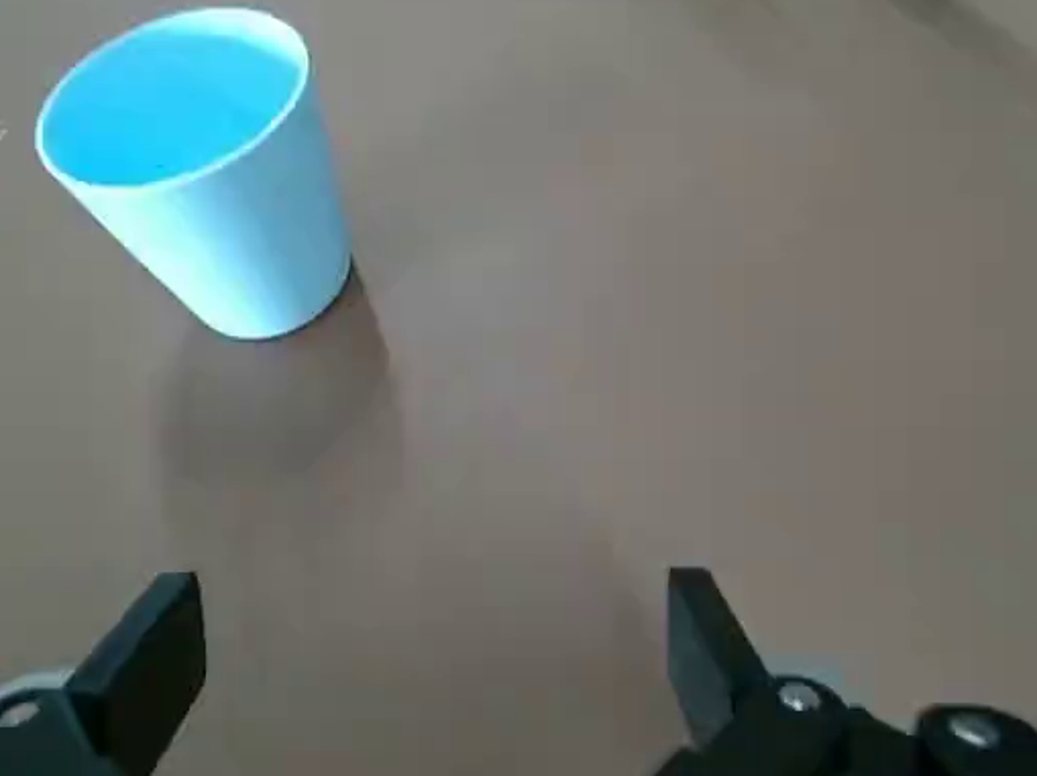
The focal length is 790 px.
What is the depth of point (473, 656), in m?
0.195
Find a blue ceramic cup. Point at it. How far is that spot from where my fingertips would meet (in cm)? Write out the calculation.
Where the fingertips would meet: at (442, 575), depth ≈ 15.6 cm
Blue ceramic cup: at (186, 137), depth ≈ 26.0 cm
Forward = object depth − fingertip depth = 26.0 − 15.6 = 10.4 cm
Right of the fingertips ≈ -9.0 cm
Down from the fingertips ≈ -10.8 cm
Total distance = √(forward² + right² + down²) = √(10.4² + (-9.0)² + (-10.8)²) = 17.5 cm
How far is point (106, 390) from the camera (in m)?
0.260
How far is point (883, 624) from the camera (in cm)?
18.7
